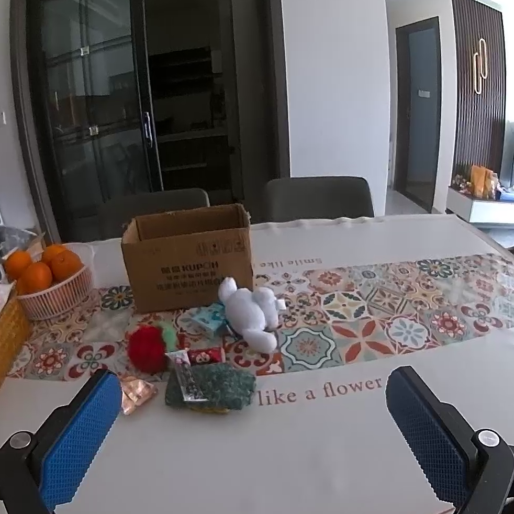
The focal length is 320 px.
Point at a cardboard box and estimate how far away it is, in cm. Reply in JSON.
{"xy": [176, 255], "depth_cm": 54.9}
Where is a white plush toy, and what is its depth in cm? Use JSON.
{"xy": [249, 312], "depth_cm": 50.8}
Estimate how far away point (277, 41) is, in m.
1.326
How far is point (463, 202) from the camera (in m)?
2.339
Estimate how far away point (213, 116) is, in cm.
334.5
